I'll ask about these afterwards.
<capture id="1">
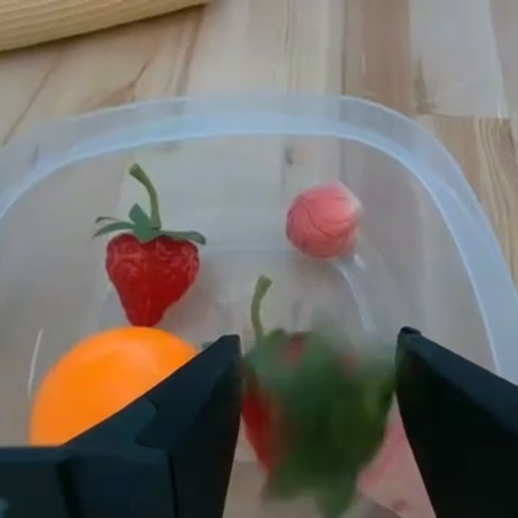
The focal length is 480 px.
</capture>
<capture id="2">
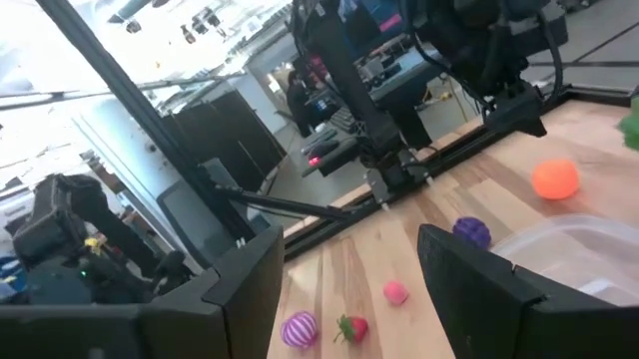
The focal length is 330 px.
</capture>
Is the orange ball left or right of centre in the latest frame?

Right.

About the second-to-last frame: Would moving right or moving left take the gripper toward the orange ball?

Left.

